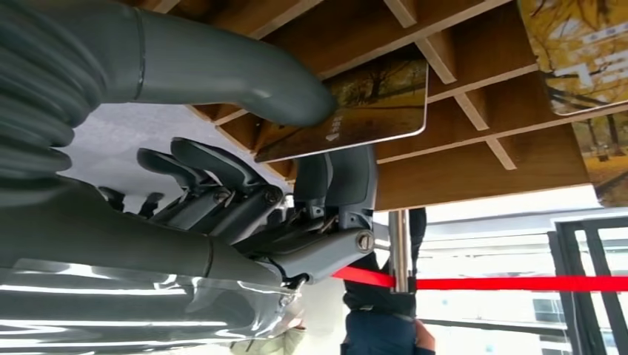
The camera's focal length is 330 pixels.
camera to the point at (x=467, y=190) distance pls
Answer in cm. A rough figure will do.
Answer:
17 centimetres
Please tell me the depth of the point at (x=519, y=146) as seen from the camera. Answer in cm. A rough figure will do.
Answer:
16 centimetres
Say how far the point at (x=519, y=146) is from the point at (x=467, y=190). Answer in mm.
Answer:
32 millimetres
